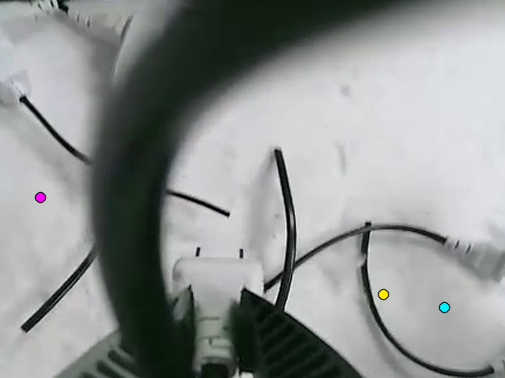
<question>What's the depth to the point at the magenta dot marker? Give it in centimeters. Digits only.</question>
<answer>28.4</answer>
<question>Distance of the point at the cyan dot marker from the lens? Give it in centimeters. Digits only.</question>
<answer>29.1</answer>
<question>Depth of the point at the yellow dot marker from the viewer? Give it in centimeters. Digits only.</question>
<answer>29.0</answer>
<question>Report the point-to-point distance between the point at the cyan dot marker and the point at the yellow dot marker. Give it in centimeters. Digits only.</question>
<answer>3.4</answer>
